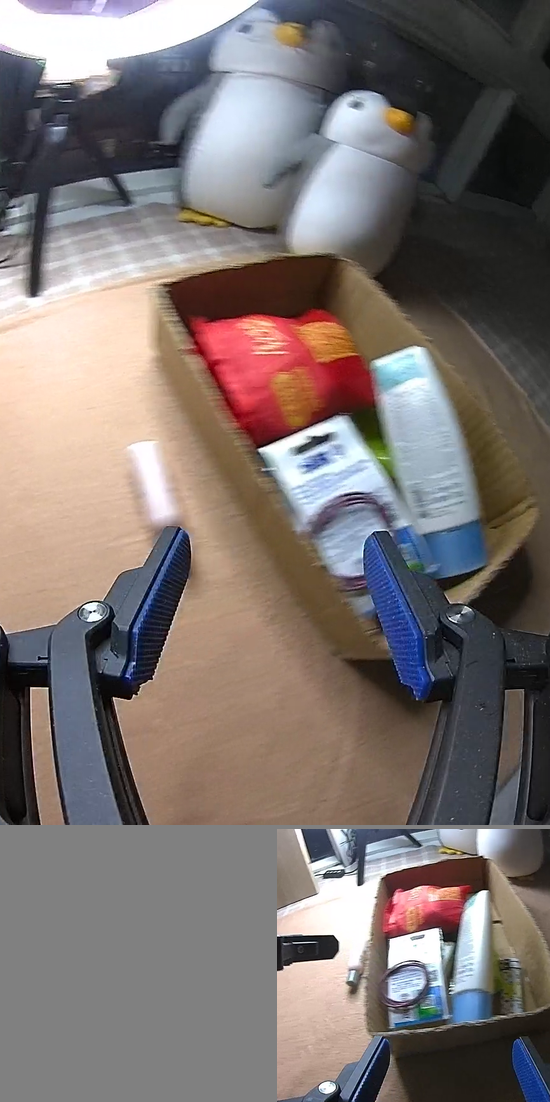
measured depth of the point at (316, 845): 57.7 cm
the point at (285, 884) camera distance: 49.9 cm
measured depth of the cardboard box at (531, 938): 23.5 cm
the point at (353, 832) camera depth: 49.2 cm
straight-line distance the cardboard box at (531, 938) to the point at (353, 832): 46.8 cm
